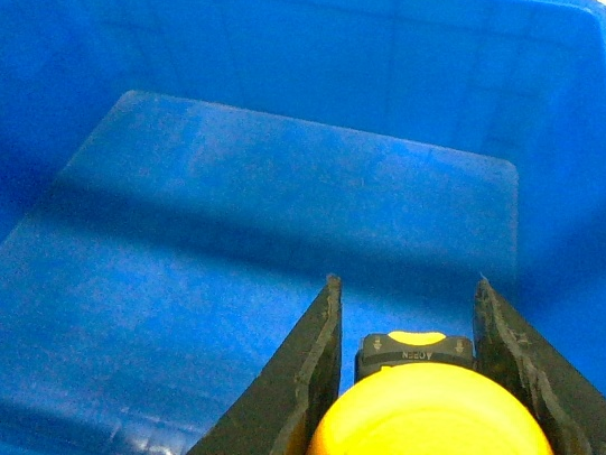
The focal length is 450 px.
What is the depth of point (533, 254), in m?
0.331
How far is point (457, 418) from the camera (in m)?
0.065
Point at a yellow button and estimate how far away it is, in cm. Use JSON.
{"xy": [431, 424], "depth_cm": 6.4}
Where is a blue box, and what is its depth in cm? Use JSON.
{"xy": [280, 207], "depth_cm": 39.0}
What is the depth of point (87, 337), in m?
0.318
